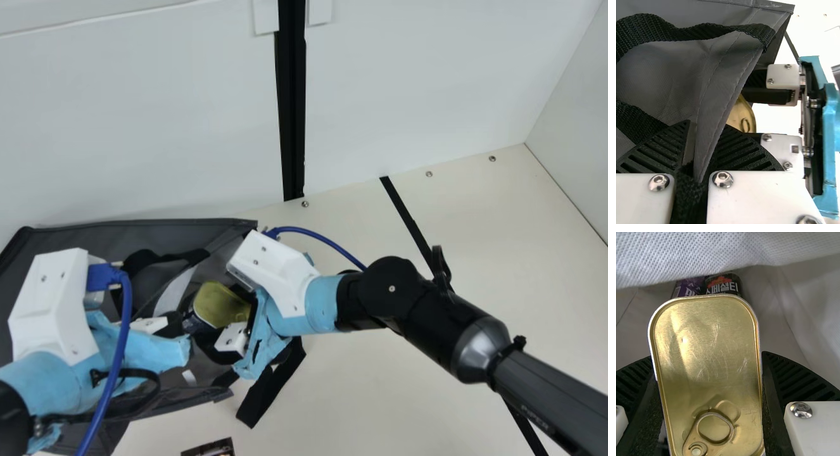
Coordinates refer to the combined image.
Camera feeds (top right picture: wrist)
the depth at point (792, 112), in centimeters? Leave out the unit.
45.3
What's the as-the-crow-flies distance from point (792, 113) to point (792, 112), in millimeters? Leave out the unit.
6
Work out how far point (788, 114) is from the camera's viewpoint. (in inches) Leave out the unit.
17.5
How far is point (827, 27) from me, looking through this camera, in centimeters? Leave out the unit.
61.7
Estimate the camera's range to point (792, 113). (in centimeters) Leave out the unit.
44.9
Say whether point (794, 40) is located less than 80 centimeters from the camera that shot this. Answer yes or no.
Yes
